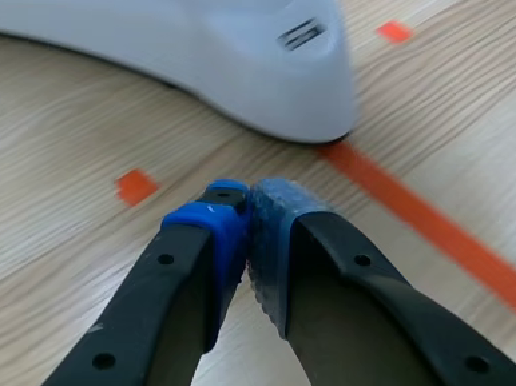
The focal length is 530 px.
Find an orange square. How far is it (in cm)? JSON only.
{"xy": [134, 186], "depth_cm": 27.5}
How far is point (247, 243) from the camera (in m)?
0.128
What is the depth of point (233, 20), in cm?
25.8
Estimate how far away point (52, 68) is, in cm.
33.1
